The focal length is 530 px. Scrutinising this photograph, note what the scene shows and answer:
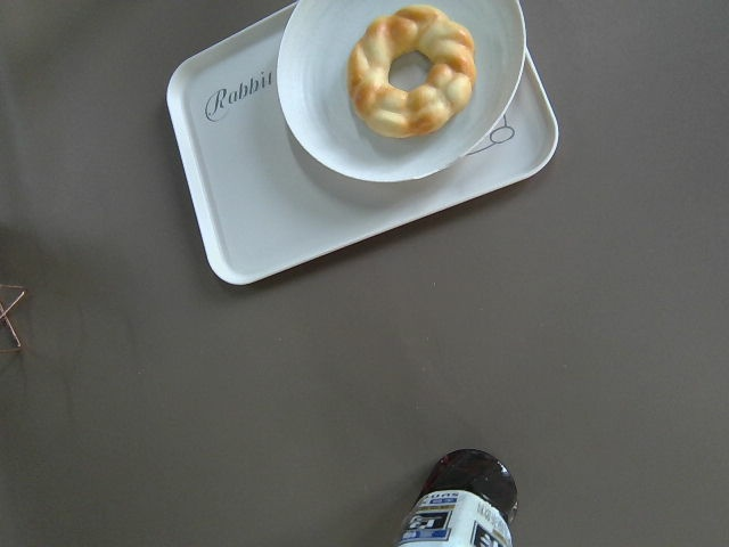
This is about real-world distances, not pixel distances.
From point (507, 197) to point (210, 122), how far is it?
0.28 meters

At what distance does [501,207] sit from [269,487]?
0.30 meters

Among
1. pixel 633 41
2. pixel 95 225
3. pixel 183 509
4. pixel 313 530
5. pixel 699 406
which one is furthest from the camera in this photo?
pixel 95 225

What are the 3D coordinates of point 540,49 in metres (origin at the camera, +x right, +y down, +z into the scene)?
(0.133, -0.170, 0.403)

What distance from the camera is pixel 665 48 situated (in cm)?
37.8

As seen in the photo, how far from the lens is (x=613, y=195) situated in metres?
0.38

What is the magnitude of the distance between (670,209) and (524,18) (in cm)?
18.1

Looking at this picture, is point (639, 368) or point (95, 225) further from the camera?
point (95, 225)

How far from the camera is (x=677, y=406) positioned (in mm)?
357

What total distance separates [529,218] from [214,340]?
28.5 centimetres

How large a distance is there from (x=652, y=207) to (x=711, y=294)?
70 mm

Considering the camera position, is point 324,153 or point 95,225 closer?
point 324,153

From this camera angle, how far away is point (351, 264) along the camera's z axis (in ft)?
1.43

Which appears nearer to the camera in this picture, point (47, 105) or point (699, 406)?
point (699, 406)

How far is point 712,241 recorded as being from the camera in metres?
0.36

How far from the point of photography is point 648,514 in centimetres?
35.7

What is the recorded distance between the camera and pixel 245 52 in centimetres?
48.1

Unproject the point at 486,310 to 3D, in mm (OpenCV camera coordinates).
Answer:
(92, 29, 400)

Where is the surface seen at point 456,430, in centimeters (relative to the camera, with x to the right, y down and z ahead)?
(6.8, 12.0, 39.9)

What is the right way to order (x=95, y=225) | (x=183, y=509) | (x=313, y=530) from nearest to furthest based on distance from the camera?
(x=313, y=530) < (x=183, y=509) < (x=95, y=225)

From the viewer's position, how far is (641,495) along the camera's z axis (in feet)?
1.18

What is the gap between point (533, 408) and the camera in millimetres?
384

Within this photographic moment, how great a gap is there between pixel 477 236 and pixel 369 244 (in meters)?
0.09
